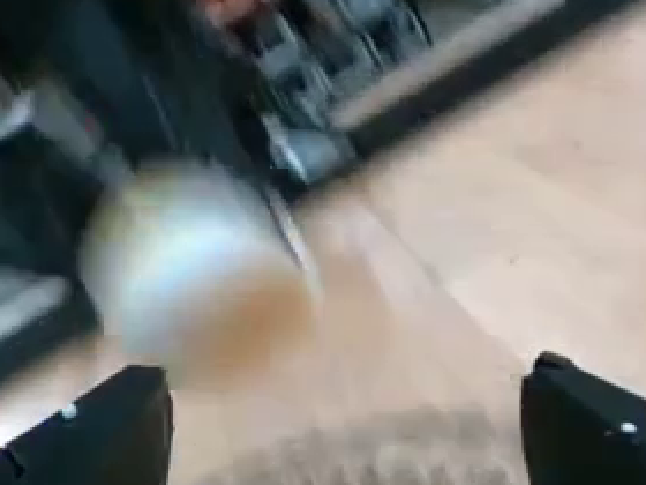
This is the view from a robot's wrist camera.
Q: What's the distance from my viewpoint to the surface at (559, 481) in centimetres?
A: 9.3
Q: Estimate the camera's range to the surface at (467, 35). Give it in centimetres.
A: 70.4
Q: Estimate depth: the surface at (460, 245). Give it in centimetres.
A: 44.1
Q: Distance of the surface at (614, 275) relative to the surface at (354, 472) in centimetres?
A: 15.1
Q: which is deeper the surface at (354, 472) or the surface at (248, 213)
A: surface at (354, 472)
